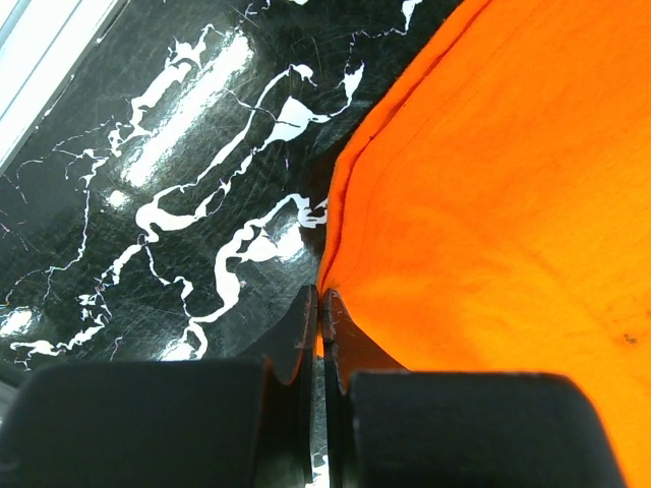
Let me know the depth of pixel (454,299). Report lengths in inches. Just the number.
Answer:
8.0
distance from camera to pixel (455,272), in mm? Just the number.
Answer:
196
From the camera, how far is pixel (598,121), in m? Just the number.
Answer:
0.173
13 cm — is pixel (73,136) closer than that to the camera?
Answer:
no
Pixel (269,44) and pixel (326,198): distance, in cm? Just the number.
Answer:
6.8
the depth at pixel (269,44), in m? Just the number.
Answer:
0.154
